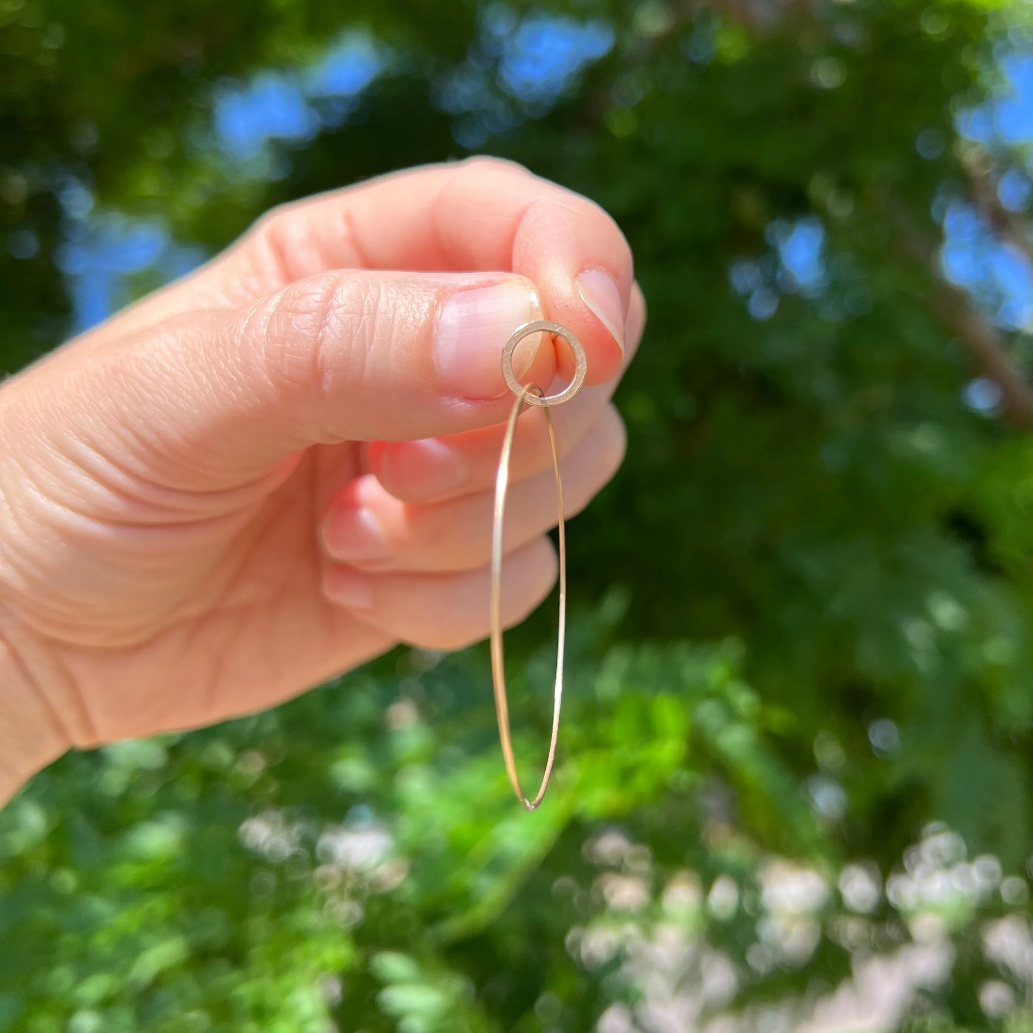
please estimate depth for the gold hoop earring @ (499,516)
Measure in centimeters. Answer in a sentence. The gold hoop earring @ (499,516) has a depth from the camera of 15.1 centimeters.
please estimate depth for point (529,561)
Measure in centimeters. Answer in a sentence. Point (529,561) has a depth from the camera of 21.5 centimeters.
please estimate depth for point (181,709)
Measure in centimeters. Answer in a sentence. Point (181,709) has a depth from the camera of 21.4 centimeters.
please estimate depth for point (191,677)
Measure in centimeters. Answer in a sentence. Point (191,677) has a depth from the camera of 21.1 centimeters.
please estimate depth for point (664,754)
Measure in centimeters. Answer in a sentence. Point (664,754) has a depth from the camera of 20.2 centimeters.
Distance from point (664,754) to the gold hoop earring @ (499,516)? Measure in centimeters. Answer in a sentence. A string stretched from the gold hoop earring @ (499,516) to point (664,754) would measure 7.0 centimeters.
